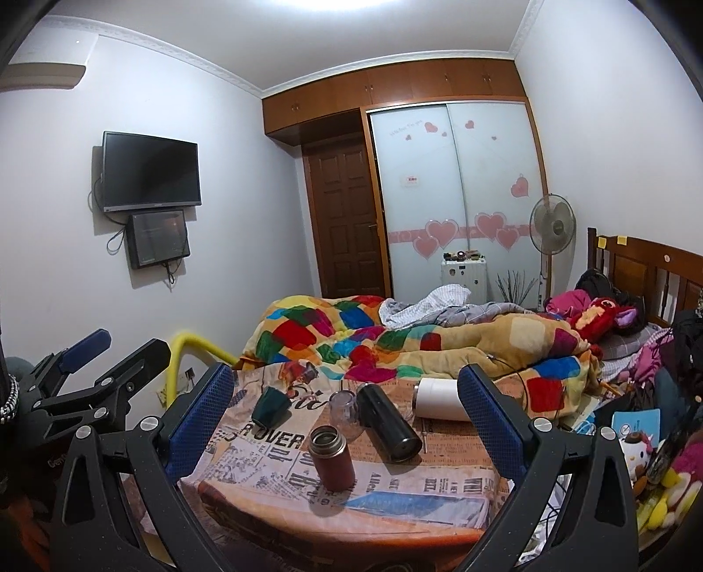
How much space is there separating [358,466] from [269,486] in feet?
0.557

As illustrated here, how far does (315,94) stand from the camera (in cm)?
212.3

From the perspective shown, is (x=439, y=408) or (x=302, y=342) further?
(x=302, y=342)

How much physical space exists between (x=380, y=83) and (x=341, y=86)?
1.214 ft

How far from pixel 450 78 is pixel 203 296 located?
2.689 meters

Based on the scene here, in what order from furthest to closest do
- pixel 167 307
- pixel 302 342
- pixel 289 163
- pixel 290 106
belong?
1. pixel 289 163
2. pixel 290 106
3. pixel 167 307
4. pixel 302 342

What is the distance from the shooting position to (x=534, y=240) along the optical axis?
4.950ft

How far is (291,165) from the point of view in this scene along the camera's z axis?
290.8 cm

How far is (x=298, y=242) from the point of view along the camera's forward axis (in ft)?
9.961

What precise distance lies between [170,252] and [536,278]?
273.5 centimetres

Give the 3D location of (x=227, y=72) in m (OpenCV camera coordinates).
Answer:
(-1.004, -1.905, 1.631)

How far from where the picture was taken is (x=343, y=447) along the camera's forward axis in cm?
35.0

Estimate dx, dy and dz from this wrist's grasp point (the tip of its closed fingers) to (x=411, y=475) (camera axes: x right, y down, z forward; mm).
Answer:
(116, 277, 244)

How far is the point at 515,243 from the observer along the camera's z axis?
1.963m

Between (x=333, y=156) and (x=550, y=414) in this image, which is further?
(x=333, y=156)

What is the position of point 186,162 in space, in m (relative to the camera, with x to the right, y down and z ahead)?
(-0.994, -0.813, 1.373)

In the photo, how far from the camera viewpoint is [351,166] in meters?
2.856

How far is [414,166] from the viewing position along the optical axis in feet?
6.921

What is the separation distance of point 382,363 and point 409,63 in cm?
253.0

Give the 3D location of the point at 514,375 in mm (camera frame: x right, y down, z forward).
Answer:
(506, 247, 657)

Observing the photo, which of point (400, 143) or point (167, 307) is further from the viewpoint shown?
point (400, 143)

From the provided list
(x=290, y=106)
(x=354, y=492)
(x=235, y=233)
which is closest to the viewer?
(x=354, y=492)

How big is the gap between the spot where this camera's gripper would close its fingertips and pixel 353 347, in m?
0.952

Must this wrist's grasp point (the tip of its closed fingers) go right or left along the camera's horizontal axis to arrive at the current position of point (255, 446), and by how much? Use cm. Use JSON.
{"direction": "left", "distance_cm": 19.0}

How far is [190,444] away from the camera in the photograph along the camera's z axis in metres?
0.074

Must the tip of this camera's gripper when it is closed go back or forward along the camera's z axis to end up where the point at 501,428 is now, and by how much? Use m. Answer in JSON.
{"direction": "back", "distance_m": 0.053}

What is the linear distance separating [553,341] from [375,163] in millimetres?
2026
